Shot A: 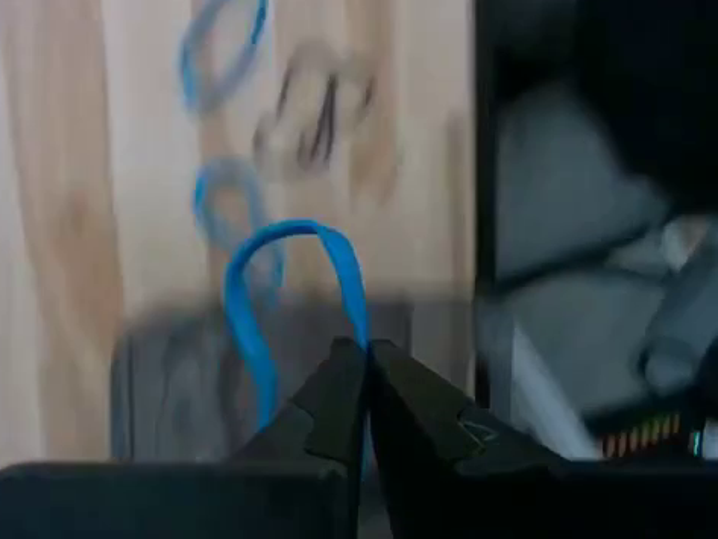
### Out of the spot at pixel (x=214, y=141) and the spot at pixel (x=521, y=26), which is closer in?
Closer: the spot at pixel (x=214, y=141)

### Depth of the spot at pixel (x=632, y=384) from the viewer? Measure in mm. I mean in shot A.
It's roughly 454 mm from the lens.

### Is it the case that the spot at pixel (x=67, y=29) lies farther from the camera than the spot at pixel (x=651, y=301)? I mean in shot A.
No.

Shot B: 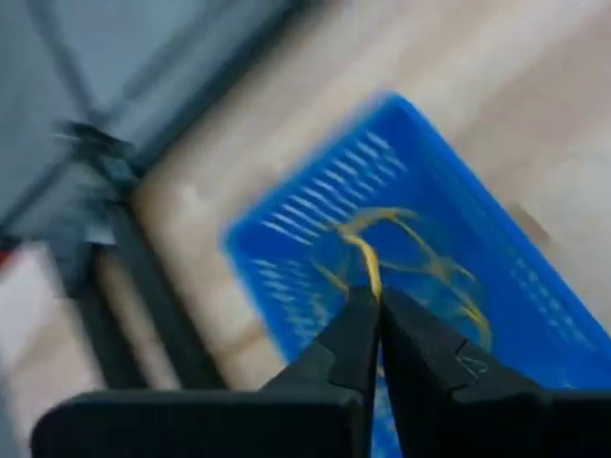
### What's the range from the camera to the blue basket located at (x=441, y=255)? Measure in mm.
The blue basket located at (x=441, y=255) sits about 218 mm away.

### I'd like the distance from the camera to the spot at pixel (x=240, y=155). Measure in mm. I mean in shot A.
I'd say 271 mm.

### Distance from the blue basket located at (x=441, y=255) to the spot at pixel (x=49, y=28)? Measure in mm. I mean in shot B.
About 2239 mm apart.

